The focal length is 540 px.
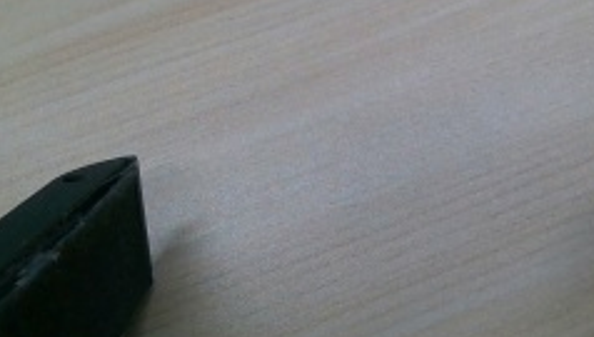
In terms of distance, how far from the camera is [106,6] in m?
0.132

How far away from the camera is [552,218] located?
9.9cm

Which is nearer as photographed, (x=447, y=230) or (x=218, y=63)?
(x=447, y=230)

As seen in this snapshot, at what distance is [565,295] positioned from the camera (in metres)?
0.093

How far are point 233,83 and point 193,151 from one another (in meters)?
0.017

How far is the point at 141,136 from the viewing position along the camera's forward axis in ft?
0.385

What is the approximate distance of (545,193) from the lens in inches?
3.97

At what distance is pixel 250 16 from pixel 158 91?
2.7cm

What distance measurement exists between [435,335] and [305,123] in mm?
49

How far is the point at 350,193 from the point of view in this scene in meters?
0.106

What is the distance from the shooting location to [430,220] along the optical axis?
102 mm

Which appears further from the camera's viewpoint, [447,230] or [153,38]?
[153,38]

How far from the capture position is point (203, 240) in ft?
0.350

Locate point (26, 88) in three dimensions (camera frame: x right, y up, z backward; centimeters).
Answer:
(-5.9, 1.8, -12.5)

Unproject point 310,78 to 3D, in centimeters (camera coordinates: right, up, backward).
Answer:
(0.3, 2.0, -11.8)

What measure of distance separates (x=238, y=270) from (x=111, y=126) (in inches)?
1.69

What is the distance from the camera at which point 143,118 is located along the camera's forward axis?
4.69 inches

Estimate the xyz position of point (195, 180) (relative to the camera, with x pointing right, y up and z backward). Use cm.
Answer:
(-2.0, -0.2, -11.2)

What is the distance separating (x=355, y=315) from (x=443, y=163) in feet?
0.112

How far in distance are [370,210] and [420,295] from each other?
18 millimetres

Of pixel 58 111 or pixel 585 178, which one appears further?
pixel 58 111
